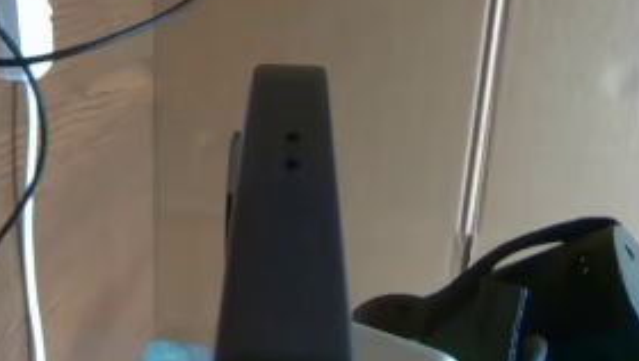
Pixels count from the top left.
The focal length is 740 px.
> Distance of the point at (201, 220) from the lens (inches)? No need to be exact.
Approximately 41 inches.
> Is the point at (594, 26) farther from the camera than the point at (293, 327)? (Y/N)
Y.
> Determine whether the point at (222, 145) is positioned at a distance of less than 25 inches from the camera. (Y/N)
N.
